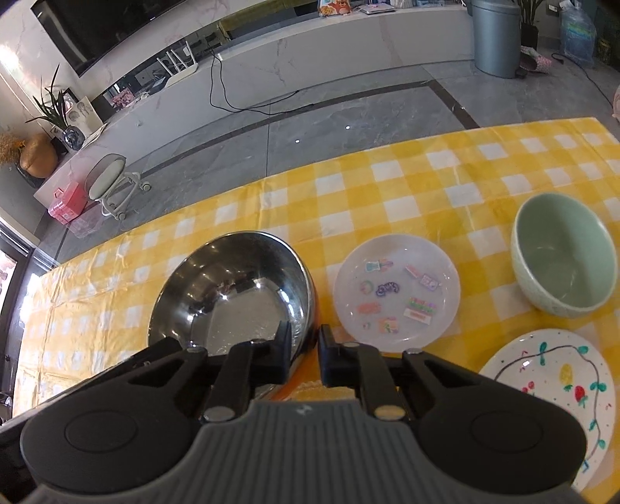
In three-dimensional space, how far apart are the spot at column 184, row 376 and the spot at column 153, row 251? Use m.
0.327 m.
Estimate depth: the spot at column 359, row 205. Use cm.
28.0 cm.
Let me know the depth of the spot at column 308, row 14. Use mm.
1082 mm.
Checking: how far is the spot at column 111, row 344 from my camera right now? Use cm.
29.4 cm.
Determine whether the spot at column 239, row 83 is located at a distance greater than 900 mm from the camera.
Yes.
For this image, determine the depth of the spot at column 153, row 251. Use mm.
348 mm.
